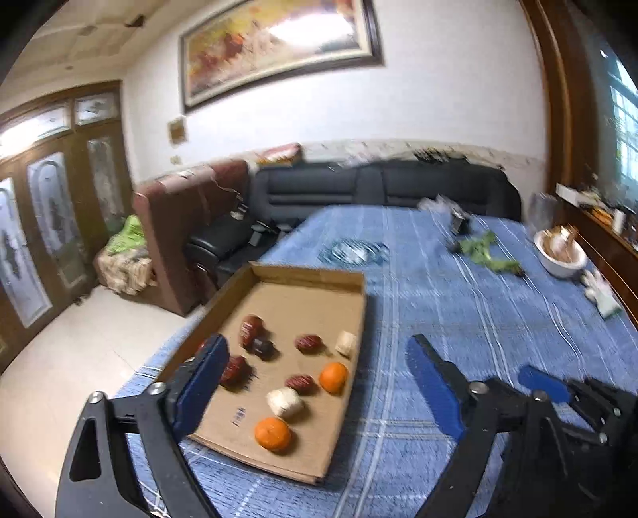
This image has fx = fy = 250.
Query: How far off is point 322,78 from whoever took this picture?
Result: 53.0 inches
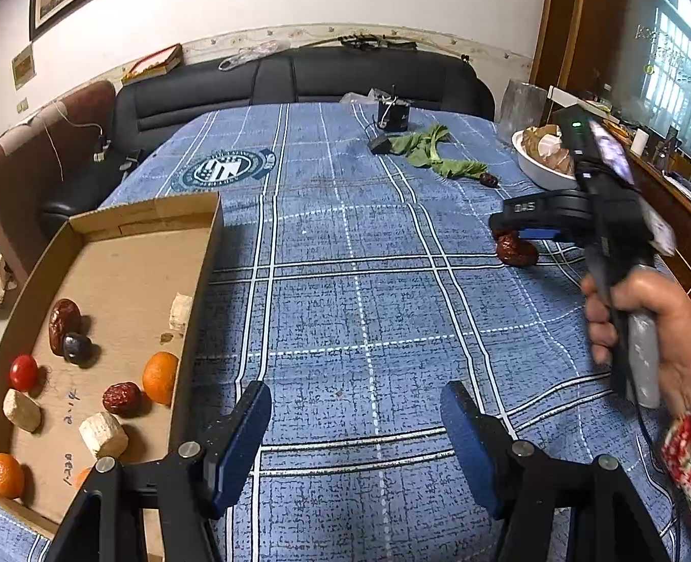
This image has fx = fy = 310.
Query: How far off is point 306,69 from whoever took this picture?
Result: 42.9 inches
